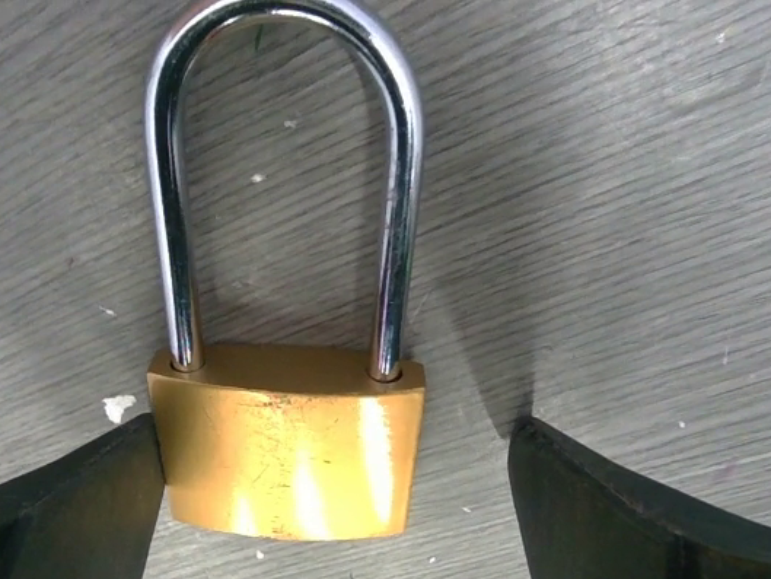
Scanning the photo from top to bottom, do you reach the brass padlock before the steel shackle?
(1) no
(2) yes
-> (1)
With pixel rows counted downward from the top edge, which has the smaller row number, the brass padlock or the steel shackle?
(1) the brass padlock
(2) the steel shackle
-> (2)
